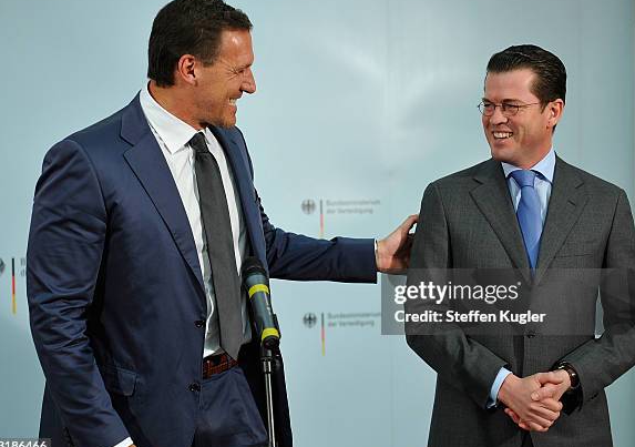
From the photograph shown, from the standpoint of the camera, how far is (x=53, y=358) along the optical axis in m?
2.16

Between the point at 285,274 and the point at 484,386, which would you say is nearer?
the point at 484,386

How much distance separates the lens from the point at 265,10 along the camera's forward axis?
4.01 metres

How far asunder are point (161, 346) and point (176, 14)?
841mm

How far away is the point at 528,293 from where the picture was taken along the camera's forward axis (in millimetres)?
2454

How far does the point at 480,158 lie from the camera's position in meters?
4.22

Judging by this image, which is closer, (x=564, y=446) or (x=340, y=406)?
(x=564, y=446)

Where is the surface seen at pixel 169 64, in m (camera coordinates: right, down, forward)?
(-0.38, -0.40, 2.43)

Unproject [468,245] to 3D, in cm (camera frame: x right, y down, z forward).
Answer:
(39, 6, 247)

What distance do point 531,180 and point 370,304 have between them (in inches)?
68.2

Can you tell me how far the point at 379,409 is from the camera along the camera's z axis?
13.7 feet

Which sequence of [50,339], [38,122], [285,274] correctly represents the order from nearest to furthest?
[50,339] → [285,274] → [38,122]

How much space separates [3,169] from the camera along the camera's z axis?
3.83m

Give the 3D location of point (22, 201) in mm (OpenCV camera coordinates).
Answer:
(-1191, -90, 3847)

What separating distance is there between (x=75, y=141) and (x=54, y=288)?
353 mm

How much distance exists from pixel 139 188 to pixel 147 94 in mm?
318

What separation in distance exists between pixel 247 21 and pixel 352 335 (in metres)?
1.95

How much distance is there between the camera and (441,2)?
163 inches

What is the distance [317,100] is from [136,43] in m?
0.79

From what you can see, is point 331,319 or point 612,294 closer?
point 612,294

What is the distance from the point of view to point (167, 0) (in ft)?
12.9

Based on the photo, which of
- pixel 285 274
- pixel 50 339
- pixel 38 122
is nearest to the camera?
pixel 50 339

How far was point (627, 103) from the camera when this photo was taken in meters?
4.26
